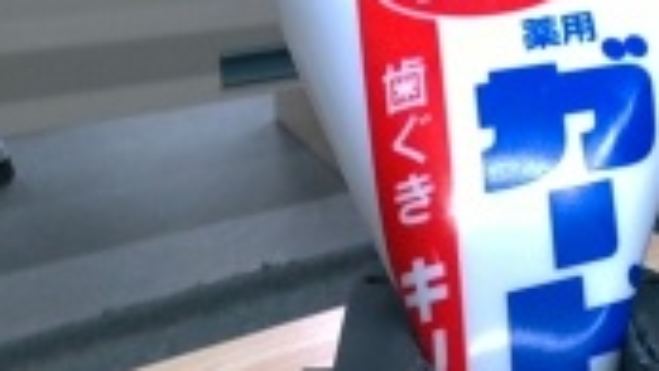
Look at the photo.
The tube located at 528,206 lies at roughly 8.4 cm from the camera.
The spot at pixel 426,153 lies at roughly 8.4 cm from the camera.
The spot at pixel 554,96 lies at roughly 8.3 cm from the camera.
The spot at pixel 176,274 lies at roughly 156.5 cm from the camera.
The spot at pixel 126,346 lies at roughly 138.0 cm from the camera.
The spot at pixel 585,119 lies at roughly 8.3 cm from the camera.
